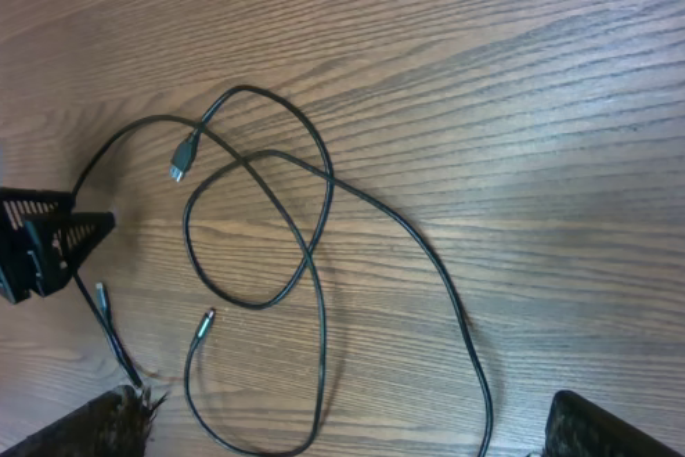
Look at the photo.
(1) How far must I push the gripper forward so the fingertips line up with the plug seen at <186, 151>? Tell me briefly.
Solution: About 12.9 inches along the axis.
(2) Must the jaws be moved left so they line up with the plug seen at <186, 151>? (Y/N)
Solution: Y
